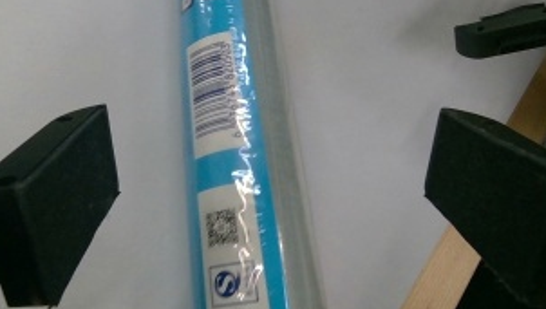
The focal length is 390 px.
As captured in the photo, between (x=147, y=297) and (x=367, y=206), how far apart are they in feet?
0.427

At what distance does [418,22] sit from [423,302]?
7.48 inches

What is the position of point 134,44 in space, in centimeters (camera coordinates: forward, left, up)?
(24.3, 8.9, 7.1)

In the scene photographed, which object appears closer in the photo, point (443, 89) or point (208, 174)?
point (208, 174)

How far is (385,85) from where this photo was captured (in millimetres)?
264

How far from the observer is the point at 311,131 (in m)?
0.243

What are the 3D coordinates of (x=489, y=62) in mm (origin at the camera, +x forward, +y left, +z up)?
(286, -153, 66)

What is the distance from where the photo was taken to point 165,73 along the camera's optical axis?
24.0cm

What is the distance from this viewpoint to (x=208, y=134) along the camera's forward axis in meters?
0.175

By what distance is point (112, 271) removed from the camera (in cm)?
19.7

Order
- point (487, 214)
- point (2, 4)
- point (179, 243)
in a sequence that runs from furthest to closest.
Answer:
point (2, 4) → point (179, 243) → point (487, 214)

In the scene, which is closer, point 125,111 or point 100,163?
point 100,163

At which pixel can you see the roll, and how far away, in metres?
[234,129], 0.173 metres

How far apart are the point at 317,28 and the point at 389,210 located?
13.1 cm

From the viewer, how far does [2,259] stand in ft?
0.220

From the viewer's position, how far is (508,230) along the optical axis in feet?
0.260

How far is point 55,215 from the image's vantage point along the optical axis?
0.240ft

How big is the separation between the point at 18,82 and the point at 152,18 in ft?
0.299
